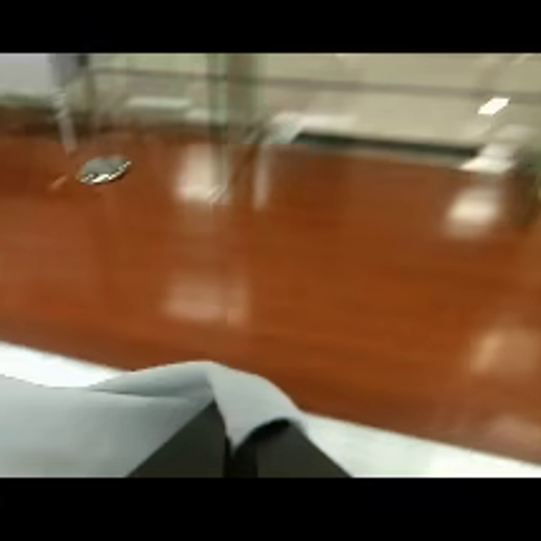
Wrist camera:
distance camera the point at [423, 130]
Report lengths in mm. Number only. 919
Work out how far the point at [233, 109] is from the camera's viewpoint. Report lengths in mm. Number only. 963
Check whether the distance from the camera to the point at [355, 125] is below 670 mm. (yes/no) No.
